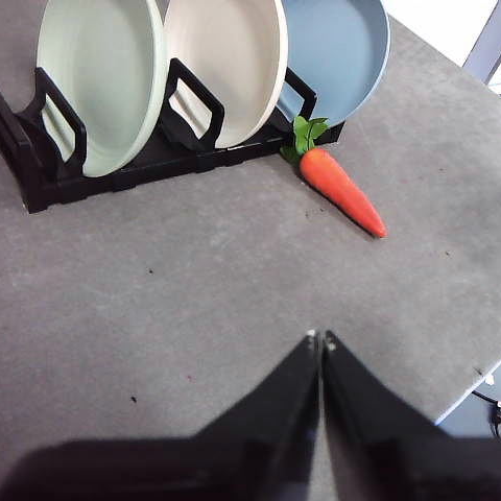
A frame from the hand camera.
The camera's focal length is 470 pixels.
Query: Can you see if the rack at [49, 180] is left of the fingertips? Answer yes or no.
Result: yes
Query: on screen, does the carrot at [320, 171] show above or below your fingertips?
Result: above
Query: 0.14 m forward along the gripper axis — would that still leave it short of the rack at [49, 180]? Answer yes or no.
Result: yes
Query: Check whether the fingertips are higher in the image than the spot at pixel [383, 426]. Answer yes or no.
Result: yes
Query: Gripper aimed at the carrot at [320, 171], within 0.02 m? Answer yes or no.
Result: no
